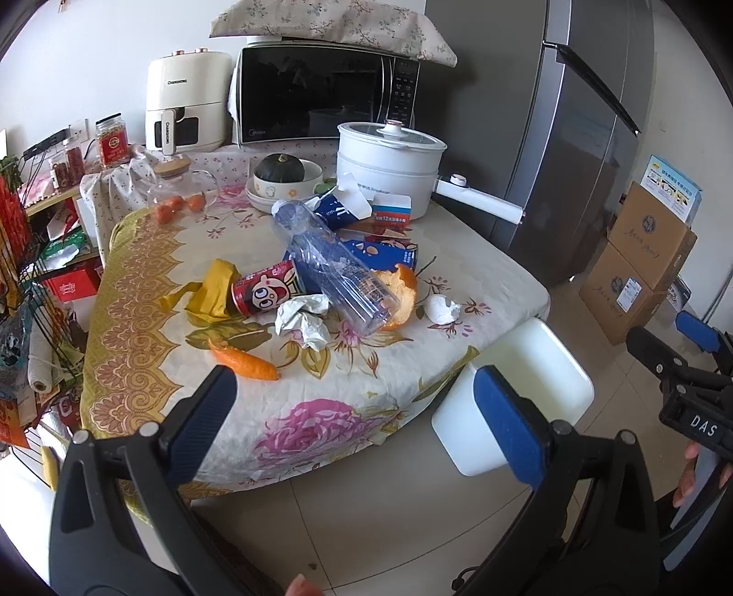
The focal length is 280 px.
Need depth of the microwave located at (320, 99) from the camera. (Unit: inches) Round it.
Its depth is about 22 inches.
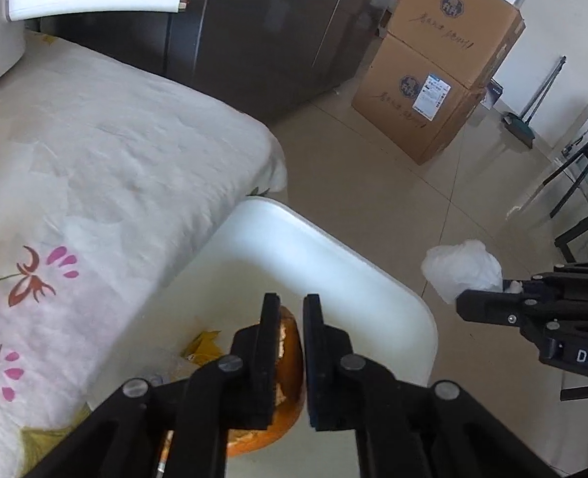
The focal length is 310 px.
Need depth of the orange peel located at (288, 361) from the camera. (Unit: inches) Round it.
Its depth is about 4 inches.
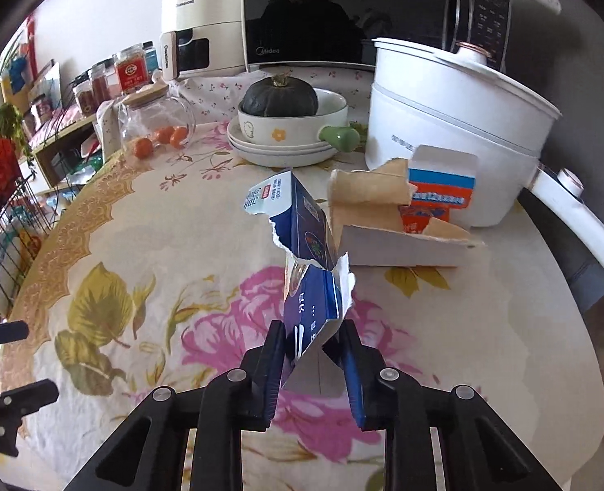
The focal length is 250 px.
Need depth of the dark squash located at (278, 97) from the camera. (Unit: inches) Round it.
Its depth is about 11 inches.
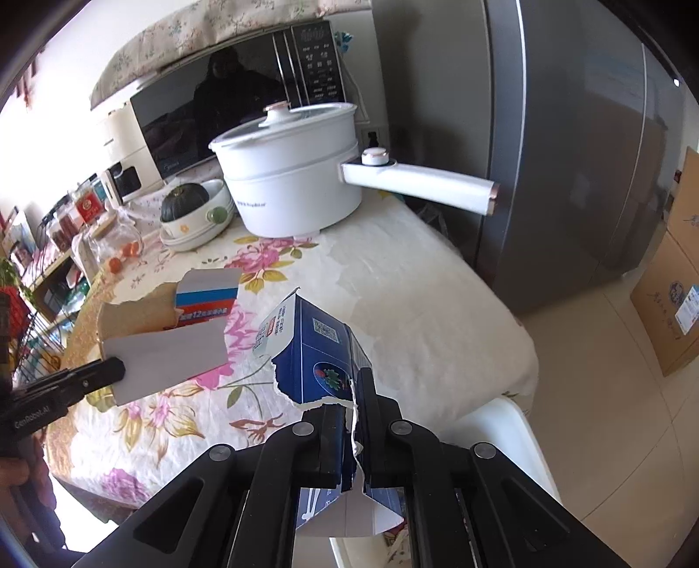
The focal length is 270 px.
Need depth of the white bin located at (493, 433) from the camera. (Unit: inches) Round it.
Its depth is about 11 inches.
